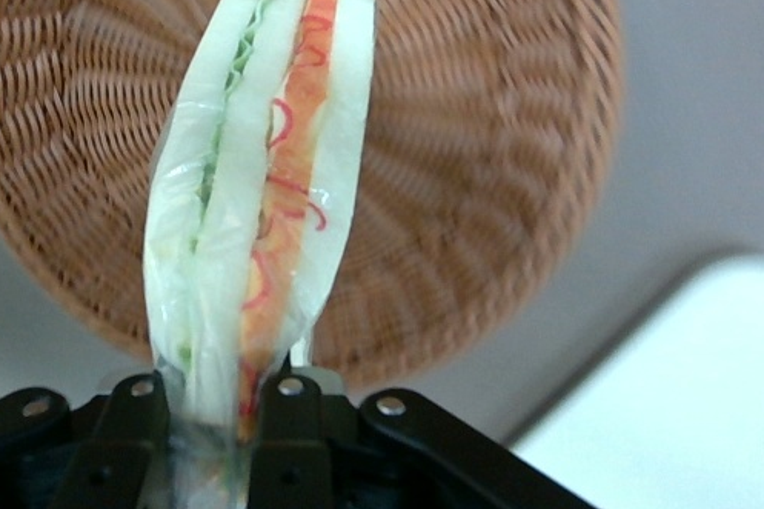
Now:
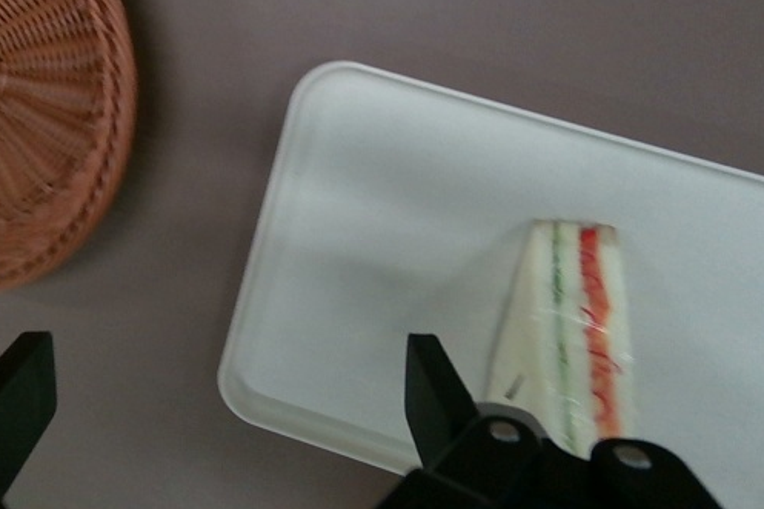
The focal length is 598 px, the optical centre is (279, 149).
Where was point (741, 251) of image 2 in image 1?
out of view
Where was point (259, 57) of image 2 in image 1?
[665, 215]
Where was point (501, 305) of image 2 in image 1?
out of view
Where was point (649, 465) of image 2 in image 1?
on the gripper
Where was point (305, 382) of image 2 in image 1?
out of view
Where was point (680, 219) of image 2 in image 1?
out of view
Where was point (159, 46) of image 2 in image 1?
hidden
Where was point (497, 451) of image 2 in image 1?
on the gripper
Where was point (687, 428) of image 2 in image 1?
out of view
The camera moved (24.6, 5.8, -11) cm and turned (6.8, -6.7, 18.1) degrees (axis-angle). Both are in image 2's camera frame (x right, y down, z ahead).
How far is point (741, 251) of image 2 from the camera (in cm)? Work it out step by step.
In image 1: out of view, so can't triangulate
Depth ≈ 35.2 cm
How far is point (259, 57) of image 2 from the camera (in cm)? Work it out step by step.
In image 1: (665, 215)
Lens distortion: small
Corrected for the turn = (665, 215) rotated by (-6.8, 6.7, -18.1) degrees = (789, 148)
Parallax in x = 789 − 259 = 530 px
Pixels from centre = 789 − 279 = 510 px
Depth = (focal length × move right − pixels from centre × move ahead) / parallax = (598 × 24.6 − 510 × (-11)) / 530 = (14710.8 − (-5610)) / 530 = 20320.8 / 530 = 38.3 cm
